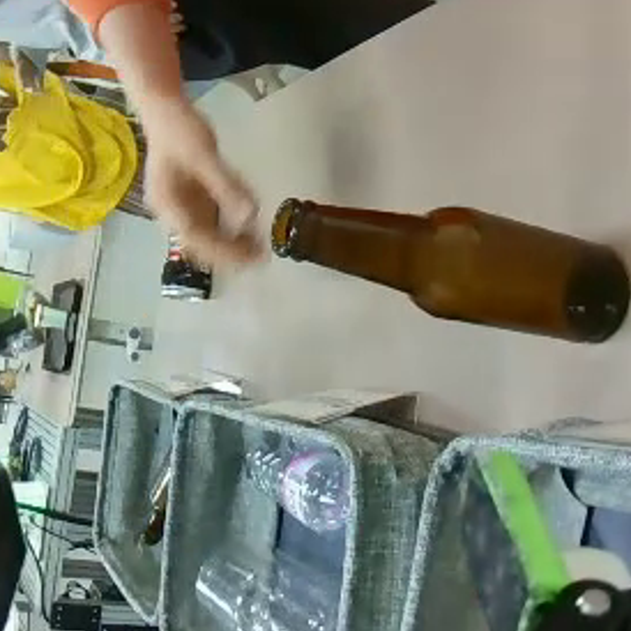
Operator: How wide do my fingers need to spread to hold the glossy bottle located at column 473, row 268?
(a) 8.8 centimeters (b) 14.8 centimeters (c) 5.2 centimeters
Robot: c
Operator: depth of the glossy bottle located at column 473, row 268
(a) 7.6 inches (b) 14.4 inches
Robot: b
